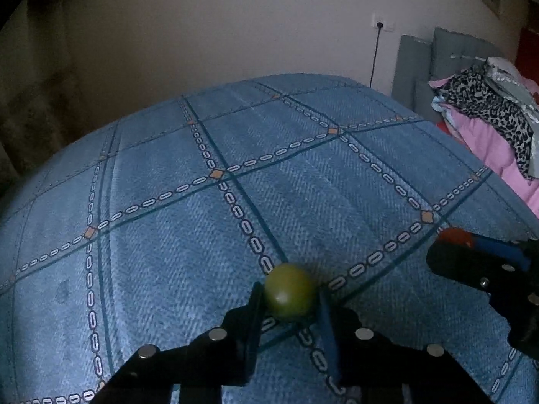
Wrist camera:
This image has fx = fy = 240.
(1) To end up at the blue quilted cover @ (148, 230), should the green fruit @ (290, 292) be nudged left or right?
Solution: Left
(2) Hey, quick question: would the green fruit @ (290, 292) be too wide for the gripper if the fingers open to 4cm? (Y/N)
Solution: N
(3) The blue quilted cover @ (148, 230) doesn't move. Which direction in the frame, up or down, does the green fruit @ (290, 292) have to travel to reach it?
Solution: Up
